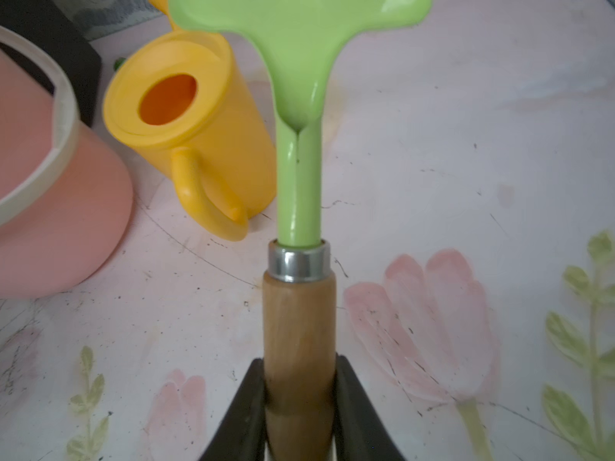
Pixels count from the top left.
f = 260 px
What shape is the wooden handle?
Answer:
Roughly cylindrical
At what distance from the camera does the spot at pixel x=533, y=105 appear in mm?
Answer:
~244 mm
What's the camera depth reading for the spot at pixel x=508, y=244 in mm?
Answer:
~208 mm
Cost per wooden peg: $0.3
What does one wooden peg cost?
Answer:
One wooden peg costs $0.3.
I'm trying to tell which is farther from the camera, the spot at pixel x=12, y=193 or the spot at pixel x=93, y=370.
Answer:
The spot at pixel x=93, y=370
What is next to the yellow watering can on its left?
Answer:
A pink container
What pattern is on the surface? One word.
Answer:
Floral
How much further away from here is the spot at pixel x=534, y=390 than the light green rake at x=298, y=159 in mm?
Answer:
~108 mm
